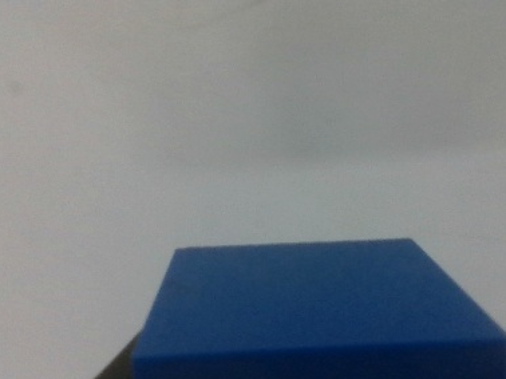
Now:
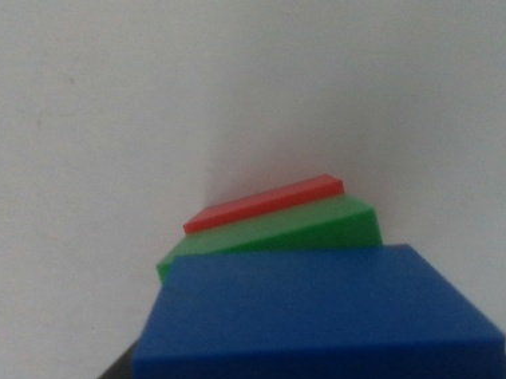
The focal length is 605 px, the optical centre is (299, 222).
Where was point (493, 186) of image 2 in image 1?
out of view
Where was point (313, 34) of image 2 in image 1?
out of view
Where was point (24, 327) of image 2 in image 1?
hidden
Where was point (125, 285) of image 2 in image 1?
out of view
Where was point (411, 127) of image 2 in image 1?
out of view
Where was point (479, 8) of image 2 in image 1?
out of view
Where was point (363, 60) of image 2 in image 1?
out of view
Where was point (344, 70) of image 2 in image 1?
out of view
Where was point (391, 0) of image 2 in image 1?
out of view
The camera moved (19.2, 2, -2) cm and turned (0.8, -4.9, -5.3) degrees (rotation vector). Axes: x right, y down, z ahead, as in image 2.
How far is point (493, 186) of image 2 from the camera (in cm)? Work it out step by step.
In image 1: out of view, so can't triangulate
Estimated depth ~ 23.8 cm
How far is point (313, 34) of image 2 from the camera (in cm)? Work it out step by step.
In image 1: out of view, so can't triangulate
Estimated depth ~ 23.1 cm
